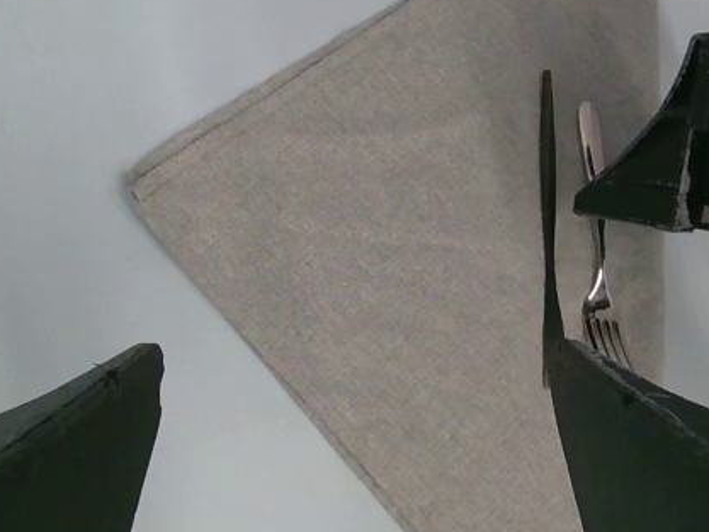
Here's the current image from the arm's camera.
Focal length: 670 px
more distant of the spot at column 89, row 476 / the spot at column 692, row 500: The spot at column 89, row 476
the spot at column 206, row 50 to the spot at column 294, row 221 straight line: 0.12 m
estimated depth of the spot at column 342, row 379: 0.39 m
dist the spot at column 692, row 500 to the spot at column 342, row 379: 0.32 m
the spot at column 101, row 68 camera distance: 0.39 m
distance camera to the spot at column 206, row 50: 0.41 m
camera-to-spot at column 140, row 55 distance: 0.40 m
